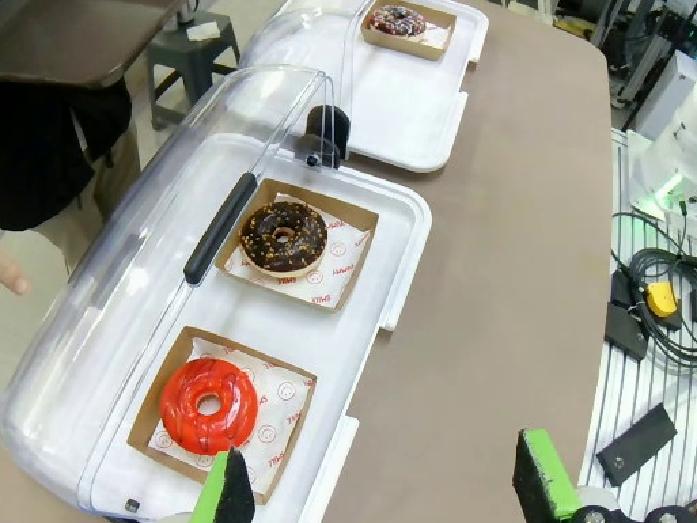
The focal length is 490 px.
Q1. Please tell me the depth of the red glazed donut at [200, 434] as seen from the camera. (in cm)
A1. approx. 42 cm

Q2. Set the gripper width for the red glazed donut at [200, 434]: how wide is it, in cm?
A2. approx. 9 cm

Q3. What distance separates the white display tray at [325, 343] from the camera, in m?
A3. approx. 0.51 m

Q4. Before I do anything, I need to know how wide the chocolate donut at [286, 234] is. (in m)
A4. approx. 0.09 m

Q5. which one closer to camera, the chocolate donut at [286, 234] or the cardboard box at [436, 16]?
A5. the chocolate donut

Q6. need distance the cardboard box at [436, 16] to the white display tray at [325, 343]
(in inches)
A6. approx. 25 in

